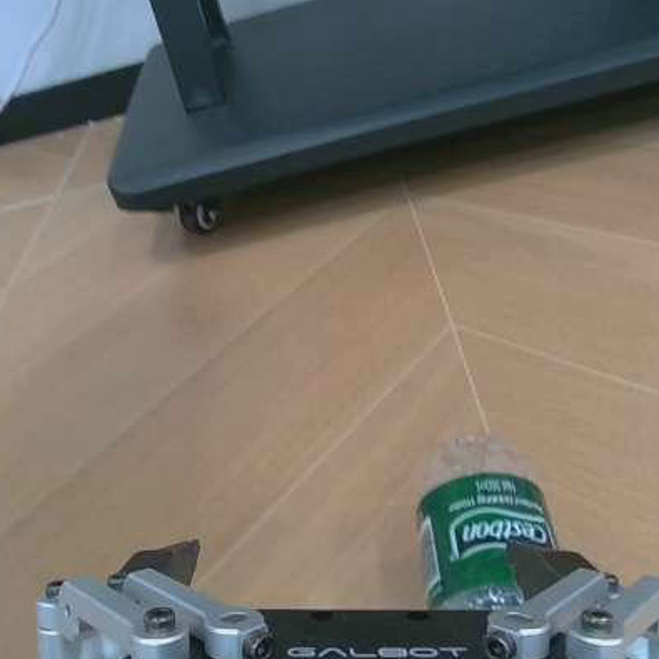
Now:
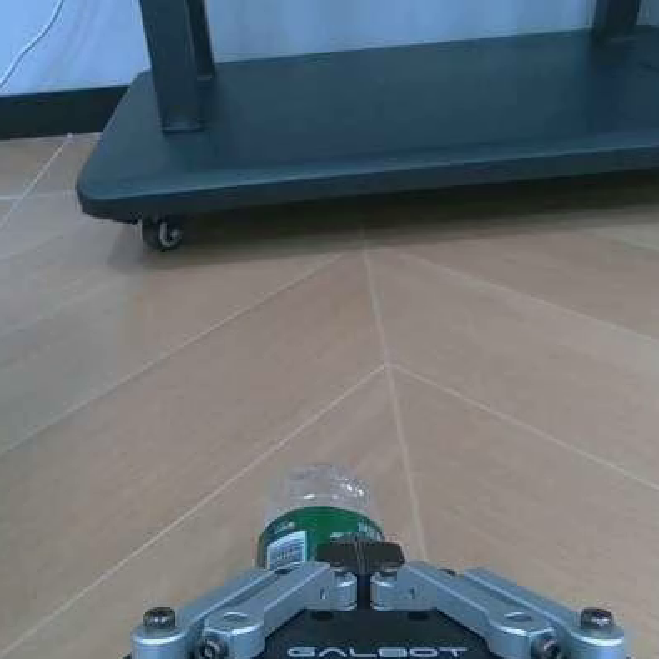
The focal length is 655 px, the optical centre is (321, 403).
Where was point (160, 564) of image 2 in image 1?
[252, 566]
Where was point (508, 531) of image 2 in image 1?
[606, 494]
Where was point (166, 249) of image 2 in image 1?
[205, 232]
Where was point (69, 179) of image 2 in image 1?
[99, 171]
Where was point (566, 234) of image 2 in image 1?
[626, 154]
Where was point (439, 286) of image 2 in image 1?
[495, 232]
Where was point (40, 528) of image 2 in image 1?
[129, 540]
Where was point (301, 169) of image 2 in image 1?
[334, 129]
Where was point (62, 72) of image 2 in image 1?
[74, 60]
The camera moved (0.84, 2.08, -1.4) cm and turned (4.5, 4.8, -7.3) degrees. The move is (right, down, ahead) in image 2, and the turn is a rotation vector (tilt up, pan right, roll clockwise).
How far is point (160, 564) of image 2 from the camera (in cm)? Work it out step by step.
In image 1: (252, 566)
Lens distortion: small
With the camera's turn undone = (252, 566) rotated by (-4.5, -4.8, 7.3) degrees = (169, 610)
Disparity in y = 610 - 564 = 46 px
Pixels from centre = 610 - 403 = 207 px
Depth = (focal length × move down - pixels from centre × move ahead) / disparity = (655 × 2.08 - 207 × (-1.4)) / 46 = (1362.4 - (-289.8)) / 46 = 1652.2 / 46 = 35.9 cm
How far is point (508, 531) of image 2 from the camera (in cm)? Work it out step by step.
In image 1: (606, 494)
Lens distortion: small
With the camera's turn undone = (606, 494) rotated by (-4.5, -4.8, 7.3) degrees = (530, 575)
Disparity in y = 575 - 531 = 44 px
Pixels from centre = 575 - 403 = 172 px
Depth = (focal length × move down - pixels from centre × move ahead) / disparity = (655 × 2.08 - 172 × (-1.4)) / 44 = (1362.4 - (-240.8)) / 44 = 1603.2 / 44 = 36.4 cm
